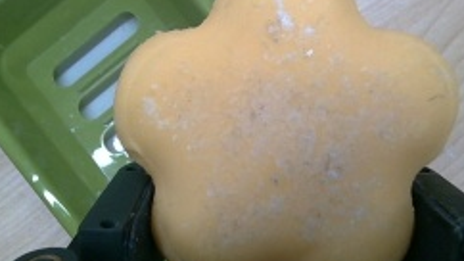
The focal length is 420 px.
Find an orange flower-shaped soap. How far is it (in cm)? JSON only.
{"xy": [284, 106], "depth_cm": 7.0}
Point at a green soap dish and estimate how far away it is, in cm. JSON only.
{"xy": [45, 37], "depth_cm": 17.3}
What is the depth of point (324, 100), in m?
0.070
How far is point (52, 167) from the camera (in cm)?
15.9
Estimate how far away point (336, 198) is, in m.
0.073
